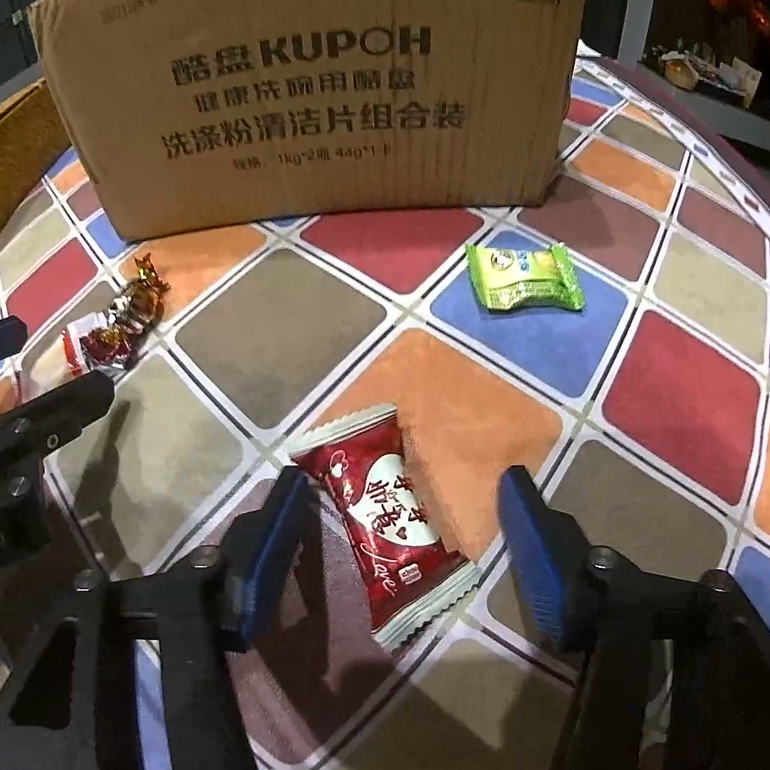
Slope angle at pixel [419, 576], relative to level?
Approximately 30 degrees.
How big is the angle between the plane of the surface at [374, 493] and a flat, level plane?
Approximately 3 degrees.
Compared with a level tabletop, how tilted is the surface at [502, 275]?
Approximately 16 degrees.
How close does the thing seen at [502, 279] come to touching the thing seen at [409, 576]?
Approximately 6 cm.
